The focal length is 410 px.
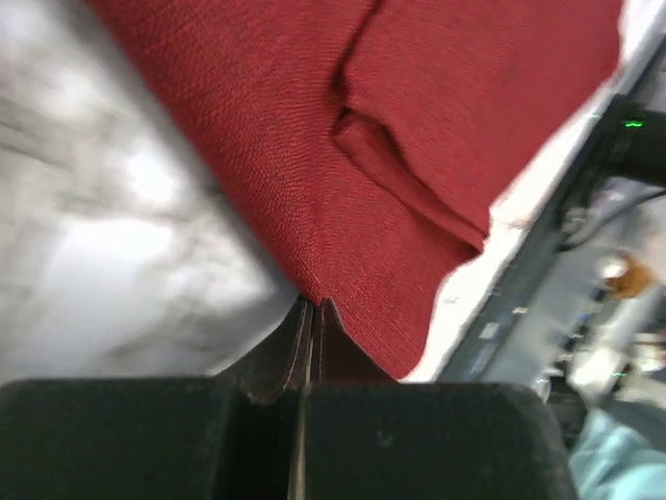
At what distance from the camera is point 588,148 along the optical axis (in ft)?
1.11

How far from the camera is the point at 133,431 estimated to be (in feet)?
0.10

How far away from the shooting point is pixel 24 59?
0.07 m

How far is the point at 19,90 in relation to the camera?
0.07m

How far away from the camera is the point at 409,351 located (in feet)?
0.64

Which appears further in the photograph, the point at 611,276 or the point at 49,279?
the point at 611,276

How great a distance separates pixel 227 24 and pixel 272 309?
8.8 cm

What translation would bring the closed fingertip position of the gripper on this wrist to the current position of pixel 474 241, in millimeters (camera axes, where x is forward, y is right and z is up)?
(53, 75, 26)

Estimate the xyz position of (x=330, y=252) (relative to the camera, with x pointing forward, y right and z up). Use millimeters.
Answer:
(140, -2, 1)

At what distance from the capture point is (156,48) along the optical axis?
0.08m

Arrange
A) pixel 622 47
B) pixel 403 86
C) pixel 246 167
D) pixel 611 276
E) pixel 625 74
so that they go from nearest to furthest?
pixel 246 167
pixel 403 86
pixel 622 47
pixel 625 74
pixel 611 276

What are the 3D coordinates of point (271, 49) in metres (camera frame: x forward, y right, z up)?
(0.096, -0.015, 0.049)

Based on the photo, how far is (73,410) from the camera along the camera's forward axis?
0.106 ft

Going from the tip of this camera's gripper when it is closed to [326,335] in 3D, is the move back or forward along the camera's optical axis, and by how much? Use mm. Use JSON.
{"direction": "back", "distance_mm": 47}

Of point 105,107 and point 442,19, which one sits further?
point 442,19

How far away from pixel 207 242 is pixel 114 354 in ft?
0.12

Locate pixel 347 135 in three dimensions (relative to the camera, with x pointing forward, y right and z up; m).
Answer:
(0.127, 0.004, 0.037)

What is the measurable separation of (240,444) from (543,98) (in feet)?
0.81

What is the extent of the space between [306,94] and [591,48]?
231 mm

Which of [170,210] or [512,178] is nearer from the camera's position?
[170,210]

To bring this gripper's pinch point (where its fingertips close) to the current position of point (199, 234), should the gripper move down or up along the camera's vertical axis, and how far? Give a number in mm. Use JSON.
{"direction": "up", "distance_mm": 24}

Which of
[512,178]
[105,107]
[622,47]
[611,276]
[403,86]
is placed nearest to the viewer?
[105,107]

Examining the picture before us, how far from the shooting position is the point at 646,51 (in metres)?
0.35

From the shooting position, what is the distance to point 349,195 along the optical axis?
0.459 feet

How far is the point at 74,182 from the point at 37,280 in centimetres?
2.2

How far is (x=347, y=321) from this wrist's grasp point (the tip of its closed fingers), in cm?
1.8
